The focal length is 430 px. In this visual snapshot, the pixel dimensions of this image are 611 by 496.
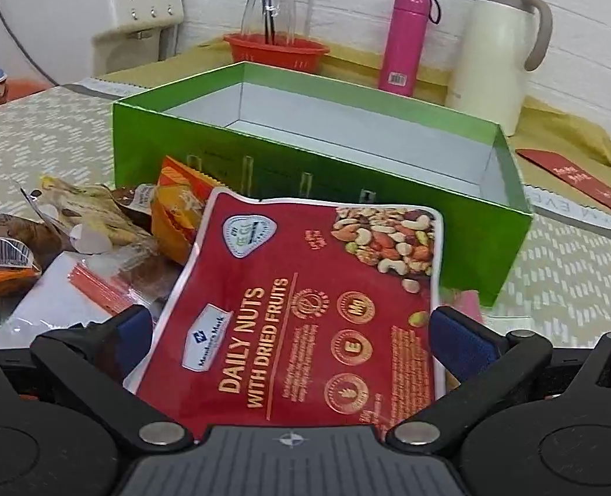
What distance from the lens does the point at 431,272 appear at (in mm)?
187

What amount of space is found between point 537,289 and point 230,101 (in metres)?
0.35

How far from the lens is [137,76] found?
23.68 inches

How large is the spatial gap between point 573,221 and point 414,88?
44.4 centimetres

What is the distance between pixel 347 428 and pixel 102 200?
0.774 ft

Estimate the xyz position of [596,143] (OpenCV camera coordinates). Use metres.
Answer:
(0.532, -0.174, 0.645)

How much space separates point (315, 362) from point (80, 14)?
788mm

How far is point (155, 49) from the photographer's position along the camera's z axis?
847 millimetres

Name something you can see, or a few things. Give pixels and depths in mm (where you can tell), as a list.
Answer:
- open green box (309, 183): 249 mm
- pink flask (408, 38): 648 mm
- cream jug (495, 49): 573 mm
- glass carafe (281, 2)

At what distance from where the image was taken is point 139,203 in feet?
0.82

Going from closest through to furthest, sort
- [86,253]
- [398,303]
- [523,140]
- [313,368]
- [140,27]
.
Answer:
1. [313,368]
2. [398,303]
3. [86,253]
4. [523,140]
5. [140,27]

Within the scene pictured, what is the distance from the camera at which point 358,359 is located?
0.505 feet

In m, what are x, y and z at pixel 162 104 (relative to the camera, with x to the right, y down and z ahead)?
(-0.116, -0.115, 0.325)

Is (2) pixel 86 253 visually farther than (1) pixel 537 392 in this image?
Yes

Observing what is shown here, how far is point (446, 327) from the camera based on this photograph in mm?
125

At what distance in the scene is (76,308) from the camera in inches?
6.63

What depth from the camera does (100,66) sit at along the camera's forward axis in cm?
70.9
